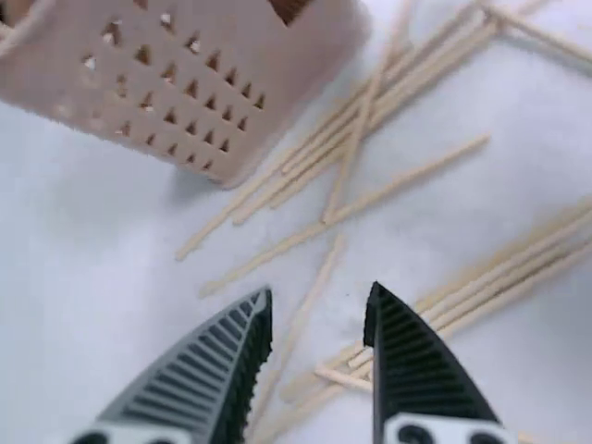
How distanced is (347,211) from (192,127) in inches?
3.53

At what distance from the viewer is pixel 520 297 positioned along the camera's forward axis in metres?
0.194

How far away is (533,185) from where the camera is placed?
0.641ft

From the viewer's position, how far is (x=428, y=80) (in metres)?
0.214

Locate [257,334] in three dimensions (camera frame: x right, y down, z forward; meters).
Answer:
(-0.008, 0.033, 0.117)

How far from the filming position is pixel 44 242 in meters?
0.330

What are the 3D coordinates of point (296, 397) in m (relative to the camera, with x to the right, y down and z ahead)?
(0.005, 0.097, 0.228)

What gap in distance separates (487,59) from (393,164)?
0.219 feet

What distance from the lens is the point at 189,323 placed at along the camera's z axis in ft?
0.859

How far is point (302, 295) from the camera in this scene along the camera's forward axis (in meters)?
0.231

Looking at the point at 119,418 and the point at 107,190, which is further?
the point at 107,190

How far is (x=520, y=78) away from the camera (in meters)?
0.201

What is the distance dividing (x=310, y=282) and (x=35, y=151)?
265 mm

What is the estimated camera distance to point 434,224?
20.9cm

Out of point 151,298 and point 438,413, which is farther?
point 151,298

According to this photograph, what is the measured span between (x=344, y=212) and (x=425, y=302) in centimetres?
6.0

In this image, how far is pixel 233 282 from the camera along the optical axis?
9.87 inches

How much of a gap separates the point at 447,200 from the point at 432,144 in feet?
0.095

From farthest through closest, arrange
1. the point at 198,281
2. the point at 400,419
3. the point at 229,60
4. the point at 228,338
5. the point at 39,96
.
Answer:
1. the point at 198,281
2. the point at 229,60
3. the point at 39,96
4. the point at 228,338
5. the point at 400,419

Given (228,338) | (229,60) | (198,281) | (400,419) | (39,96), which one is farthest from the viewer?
(198,281)

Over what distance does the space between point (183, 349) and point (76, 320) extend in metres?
0.239

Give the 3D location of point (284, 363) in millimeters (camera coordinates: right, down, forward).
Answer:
(-1, 81, 232)

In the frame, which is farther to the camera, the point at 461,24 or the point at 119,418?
the point at 461,24
